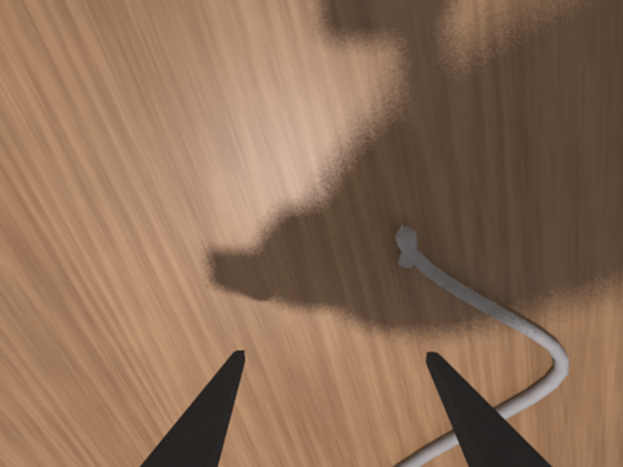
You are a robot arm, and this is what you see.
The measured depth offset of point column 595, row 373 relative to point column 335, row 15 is 5 cm.
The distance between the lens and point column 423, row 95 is 13 cm.
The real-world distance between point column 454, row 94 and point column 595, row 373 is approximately 16 cm.
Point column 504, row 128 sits 13 cm from the camera.
